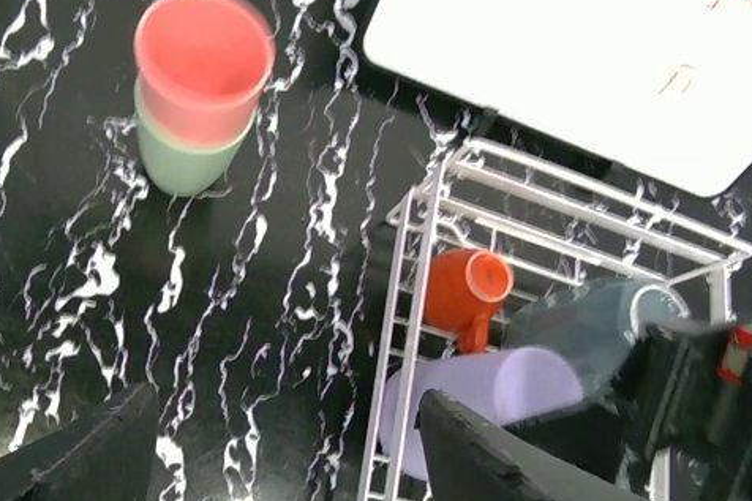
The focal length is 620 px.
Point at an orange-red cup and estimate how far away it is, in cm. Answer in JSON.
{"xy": [471, 282], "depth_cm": 43.2}
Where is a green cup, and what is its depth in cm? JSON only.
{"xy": [182, 168], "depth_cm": 42.9}
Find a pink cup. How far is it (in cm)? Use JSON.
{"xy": [204, 41], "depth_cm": 38.4}
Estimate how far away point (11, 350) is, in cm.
43.1
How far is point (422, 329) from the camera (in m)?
0.52
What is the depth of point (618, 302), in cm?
39.9
